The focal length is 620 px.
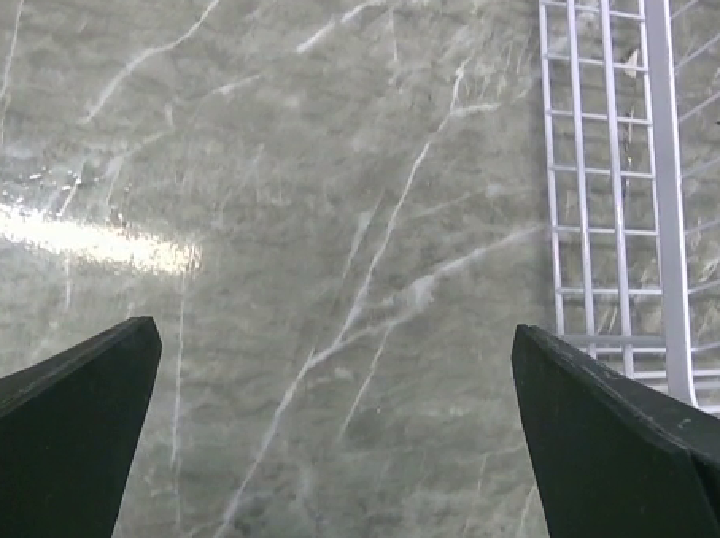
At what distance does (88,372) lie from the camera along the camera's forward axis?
0.113 meters

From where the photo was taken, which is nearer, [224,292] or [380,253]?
[224,292]

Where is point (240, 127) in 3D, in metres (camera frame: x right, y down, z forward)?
(-0.055, -0.066, 0.287)

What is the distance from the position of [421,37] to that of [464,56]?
0.083 feet

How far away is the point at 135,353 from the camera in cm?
13.6

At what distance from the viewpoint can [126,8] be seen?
0.911 feet

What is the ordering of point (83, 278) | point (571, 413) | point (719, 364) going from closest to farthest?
point (571, 413), point (83, 278), point (719, 364)

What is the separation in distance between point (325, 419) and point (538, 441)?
167 mm

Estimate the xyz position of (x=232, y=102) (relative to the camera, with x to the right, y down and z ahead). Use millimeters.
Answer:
(-59, -77, 287)

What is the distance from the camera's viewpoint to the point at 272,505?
0.898 feet

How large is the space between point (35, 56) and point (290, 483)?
217 mm

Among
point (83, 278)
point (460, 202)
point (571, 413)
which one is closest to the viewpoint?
point (571, 413)

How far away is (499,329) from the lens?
31.5cm

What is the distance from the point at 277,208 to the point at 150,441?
4.56 inches

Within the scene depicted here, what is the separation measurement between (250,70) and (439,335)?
0.511 feet

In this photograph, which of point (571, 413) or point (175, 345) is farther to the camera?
point (175, 345)

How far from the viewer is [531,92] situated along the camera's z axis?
33.6cm

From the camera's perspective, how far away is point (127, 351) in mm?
131

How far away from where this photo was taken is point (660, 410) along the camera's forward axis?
0.092 meters

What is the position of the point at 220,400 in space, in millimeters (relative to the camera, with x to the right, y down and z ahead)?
(-61, 57, 272)

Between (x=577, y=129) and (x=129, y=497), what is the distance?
269 millimetres

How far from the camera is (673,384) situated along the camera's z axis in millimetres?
212

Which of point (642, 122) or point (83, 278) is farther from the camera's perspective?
point (642, 122)
